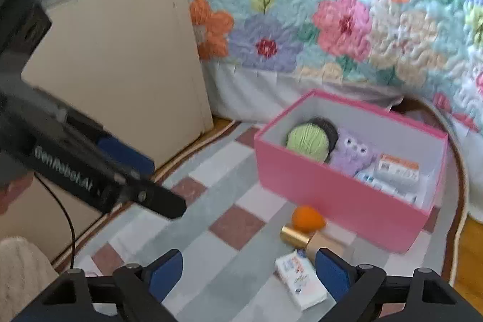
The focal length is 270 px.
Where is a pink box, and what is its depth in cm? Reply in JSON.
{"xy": [380, 217], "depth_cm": 33.3}
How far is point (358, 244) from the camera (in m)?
0.379
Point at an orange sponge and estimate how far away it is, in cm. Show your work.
Location: (306, 219)
Edge pixels: (292, 213), (324, 226)
Apparent span = √((324 − 292)² + (226 − 213)²) = 35 px
True span ≈ 5.3 cm
Depth = focal length × true span ÷ apparent span = 270 × 5.3 ÷ 35 = 40.9 cm
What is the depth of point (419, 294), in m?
0.065
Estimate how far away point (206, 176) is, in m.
0.517
